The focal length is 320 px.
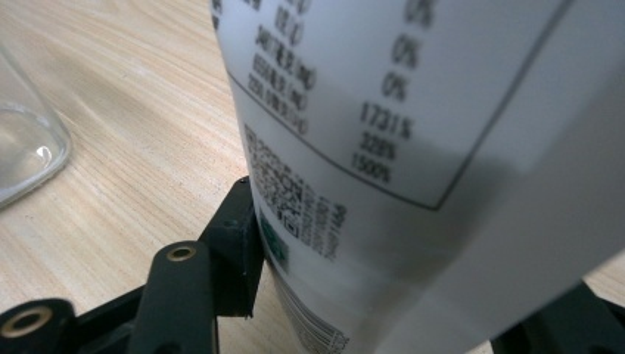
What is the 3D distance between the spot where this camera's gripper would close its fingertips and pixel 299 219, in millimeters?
52

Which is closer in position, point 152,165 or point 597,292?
point 597,292

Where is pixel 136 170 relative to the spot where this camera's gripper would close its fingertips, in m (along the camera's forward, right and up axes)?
(0.035, -0.090, 0.009)

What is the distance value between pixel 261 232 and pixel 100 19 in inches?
9.26

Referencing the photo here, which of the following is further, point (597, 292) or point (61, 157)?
point (61, 157)

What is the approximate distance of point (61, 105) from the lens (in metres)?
0.17

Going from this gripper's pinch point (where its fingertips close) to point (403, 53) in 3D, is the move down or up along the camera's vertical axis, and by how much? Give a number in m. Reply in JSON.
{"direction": "up", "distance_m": 0.021}

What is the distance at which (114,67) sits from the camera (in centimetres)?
19.4

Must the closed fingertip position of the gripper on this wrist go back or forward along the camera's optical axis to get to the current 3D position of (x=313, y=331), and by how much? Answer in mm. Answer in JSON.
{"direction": "back", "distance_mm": 28}

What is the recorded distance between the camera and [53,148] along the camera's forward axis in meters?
0.15

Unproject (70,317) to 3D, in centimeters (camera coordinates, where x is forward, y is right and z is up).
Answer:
(6.0, -4.6, -2.7)

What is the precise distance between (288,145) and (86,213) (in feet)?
0.40

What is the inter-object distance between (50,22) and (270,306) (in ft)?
0.81

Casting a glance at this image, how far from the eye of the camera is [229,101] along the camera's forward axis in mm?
180

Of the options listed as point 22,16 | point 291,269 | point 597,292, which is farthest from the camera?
point 22,16

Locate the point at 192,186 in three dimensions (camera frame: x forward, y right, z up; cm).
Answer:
(14.4, -5.4, -0.4)

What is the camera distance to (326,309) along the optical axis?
0.07 meters

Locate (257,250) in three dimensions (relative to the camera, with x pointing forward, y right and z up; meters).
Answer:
(0.089, -0.015, -0.020)

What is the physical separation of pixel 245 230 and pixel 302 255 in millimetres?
19

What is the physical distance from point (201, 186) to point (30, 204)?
0.227 feet

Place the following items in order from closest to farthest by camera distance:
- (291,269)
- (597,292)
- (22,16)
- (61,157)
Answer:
1. (291,269)
2. (597,292)
3. (61,157)
4. (22,16)

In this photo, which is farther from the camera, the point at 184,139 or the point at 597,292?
the point at 184,139

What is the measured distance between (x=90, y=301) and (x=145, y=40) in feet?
0.57

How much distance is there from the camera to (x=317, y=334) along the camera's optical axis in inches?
3.31

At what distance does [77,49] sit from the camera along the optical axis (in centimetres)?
20.3

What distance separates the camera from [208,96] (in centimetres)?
18.2

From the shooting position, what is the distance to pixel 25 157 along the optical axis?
0.479ft
